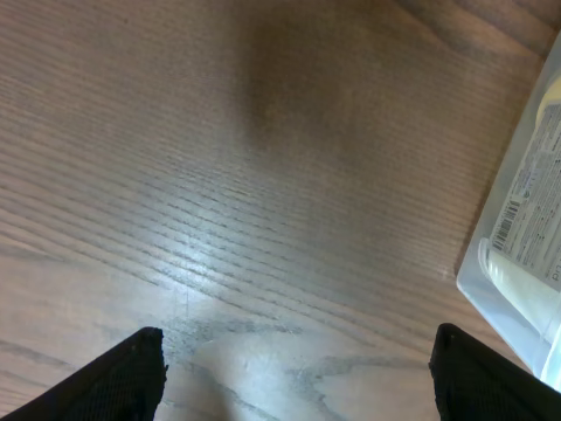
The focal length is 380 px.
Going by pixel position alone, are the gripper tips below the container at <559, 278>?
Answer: Yes.
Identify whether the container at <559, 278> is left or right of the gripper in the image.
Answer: Right, that's it.
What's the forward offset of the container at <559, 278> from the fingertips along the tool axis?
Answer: 50 mm.
